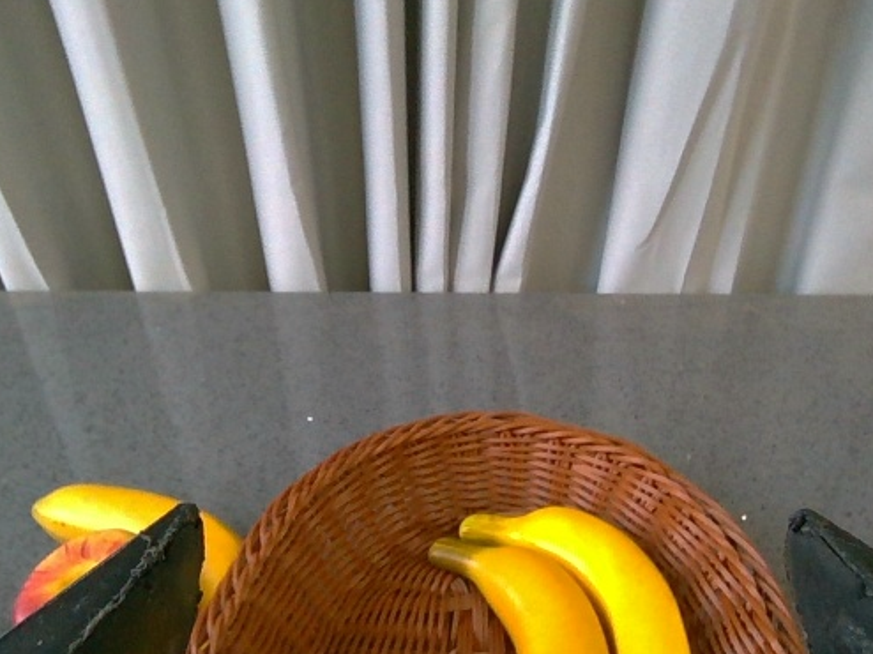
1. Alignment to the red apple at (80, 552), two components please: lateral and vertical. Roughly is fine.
18cm to the left and 17cm down
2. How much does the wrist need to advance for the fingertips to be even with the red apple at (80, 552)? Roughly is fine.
17cm
